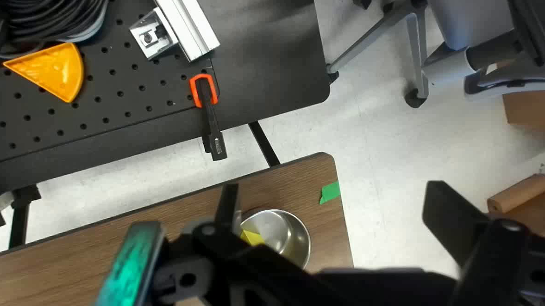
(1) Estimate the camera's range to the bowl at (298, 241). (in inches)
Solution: 20
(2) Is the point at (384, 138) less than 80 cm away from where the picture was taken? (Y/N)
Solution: N.
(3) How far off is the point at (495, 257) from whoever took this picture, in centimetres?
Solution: 9
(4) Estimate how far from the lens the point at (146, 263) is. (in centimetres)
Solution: 10
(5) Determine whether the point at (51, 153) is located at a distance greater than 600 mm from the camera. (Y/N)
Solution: N.
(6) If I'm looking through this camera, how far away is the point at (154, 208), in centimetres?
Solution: 45
